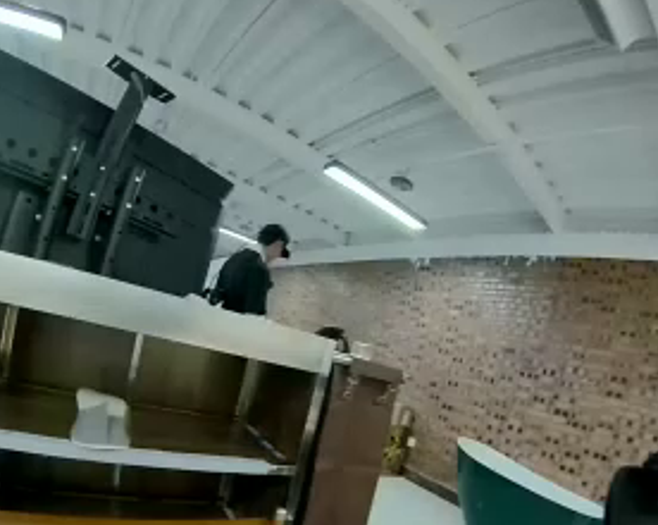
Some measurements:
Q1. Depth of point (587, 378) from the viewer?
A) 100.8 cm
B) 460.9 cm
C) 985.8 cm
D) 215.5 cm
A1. D) 215.5 cm

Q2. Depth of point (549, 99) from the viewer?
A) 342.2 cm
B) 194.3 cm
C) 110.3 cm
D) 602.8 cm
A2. B) 194.3 cm

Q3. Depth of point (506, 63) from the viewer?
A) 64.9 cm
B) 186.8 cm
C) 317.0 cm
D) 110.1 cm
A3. B) 186.8 cm

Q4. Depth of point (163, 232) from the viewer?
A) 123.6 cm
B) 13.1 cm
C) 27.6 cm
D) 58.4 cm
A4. A) 123.6 cm

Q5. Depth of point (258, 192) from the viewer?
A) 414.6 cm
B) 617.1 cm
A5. A) 414.6 cm

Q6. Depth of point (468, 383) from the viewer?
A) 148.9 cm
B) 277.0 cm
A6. B) 277.0 cm

